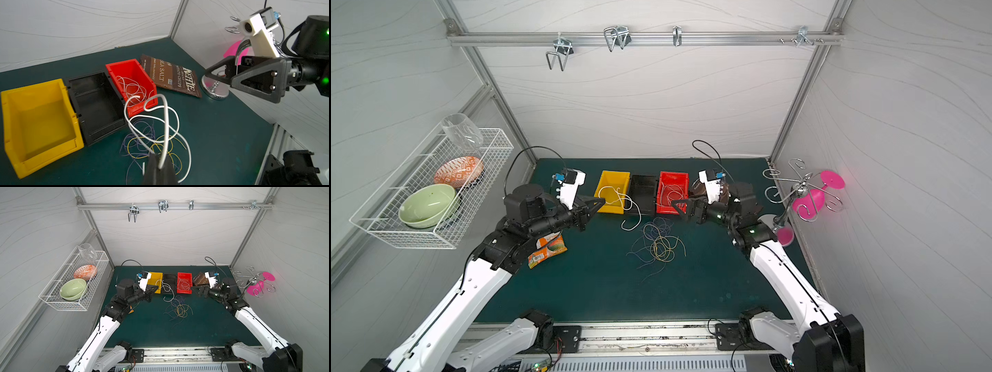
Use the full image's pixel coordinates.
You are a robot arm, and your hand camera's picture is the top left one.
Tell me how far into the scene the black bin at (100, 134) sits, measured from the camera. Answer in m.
0.363 m
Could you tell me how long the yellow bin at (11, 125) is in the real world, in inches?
7.2 in
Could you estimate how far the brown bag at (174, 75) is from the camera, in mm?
626 mm
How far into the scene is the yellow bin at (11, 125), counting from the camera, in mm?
289 mm
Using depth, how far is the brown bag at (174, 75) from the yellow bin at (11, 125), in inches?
20.1 in
